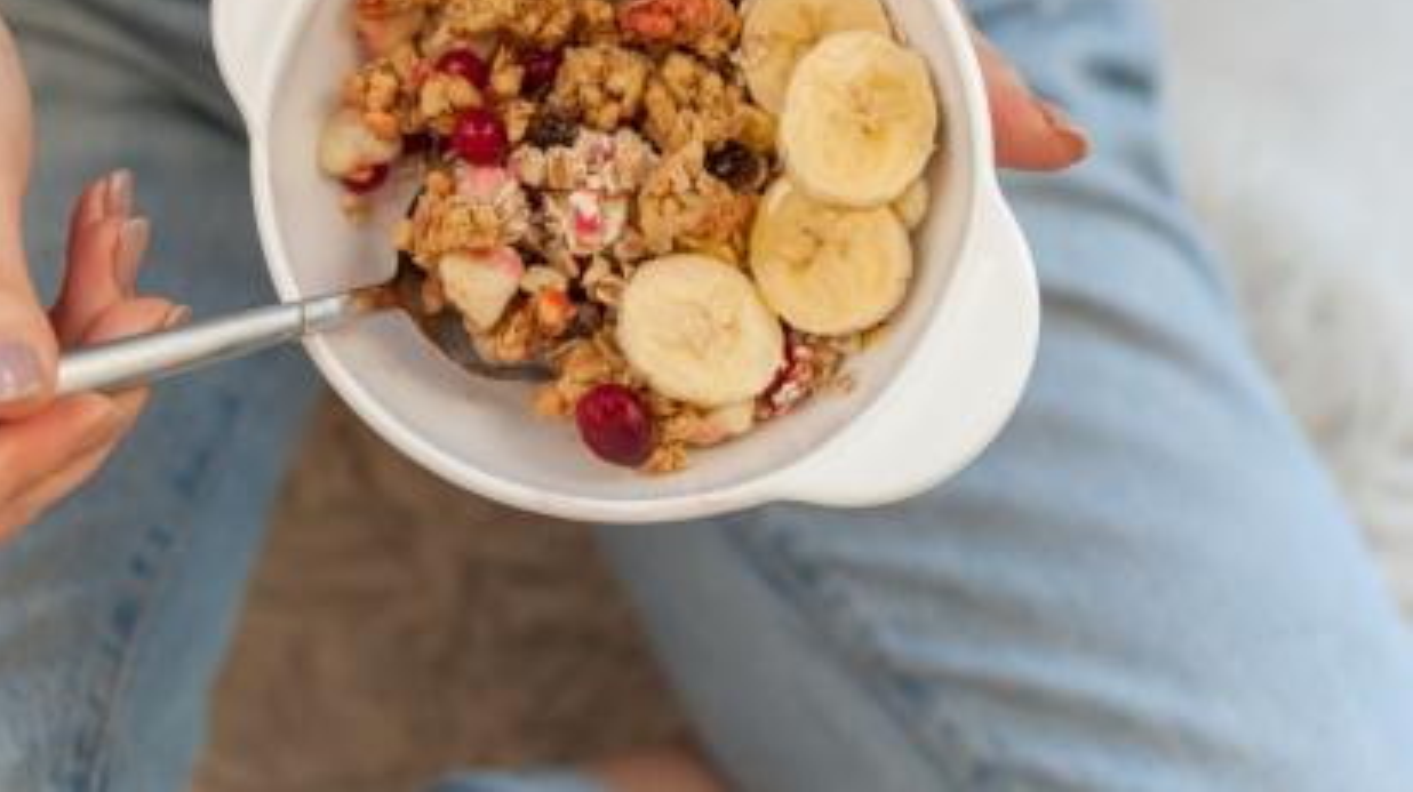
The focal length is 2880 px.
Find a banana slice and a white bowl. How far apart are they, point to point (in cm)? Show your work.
Banana slice: at (859, 121), depth ~ 54.7 cm
White bowl: at (488, 420), depth ~ 56.5 cm
Offset across the image ~ 9.2 cm
Depth offset = 56.5 - 54.7 = 1.8 cm
Total distance = sqrt(offset across the image**2 + depth offset**2) = sqrt(9.2**2 + 1.8**2) = 9.4 cm
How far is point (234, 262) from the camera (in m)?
0.72
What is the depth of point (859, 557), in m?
0.69
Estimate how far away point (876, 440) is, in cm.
53.7
